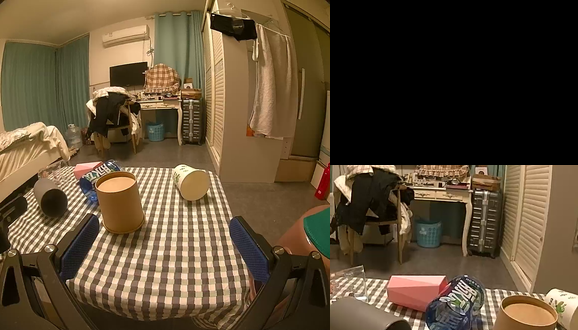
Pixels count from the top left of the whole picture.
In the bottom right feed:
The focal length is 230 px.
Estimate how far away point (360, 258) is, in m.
2.18
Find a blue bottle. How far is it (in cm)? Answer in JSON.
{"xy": [456, 308], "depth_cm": 29.8}
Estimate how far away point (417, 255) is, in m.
2.32
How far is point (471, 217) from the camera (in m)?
2.27
